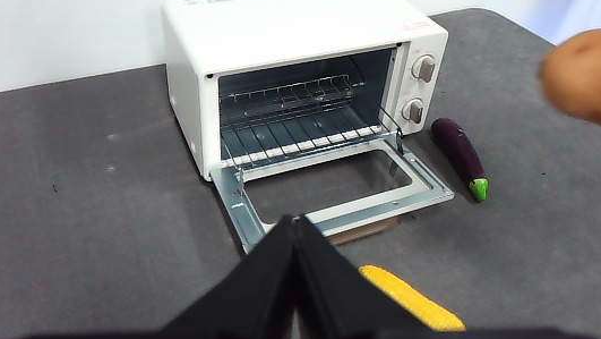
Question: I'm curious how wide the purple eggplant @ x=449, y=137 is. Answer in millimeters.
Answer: 40

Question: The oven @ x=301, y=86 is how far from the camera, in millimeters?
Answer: 857

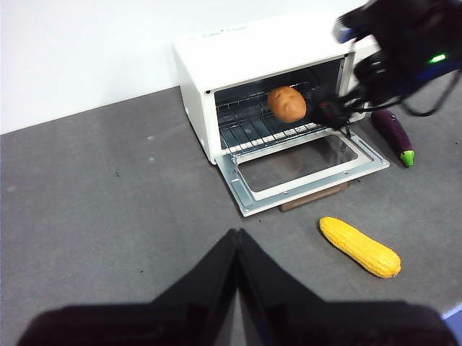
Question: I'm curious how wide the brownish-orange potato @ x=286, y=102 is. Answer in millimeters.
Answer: 64

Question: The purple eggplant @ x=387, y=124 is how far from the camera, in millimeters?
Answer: 699

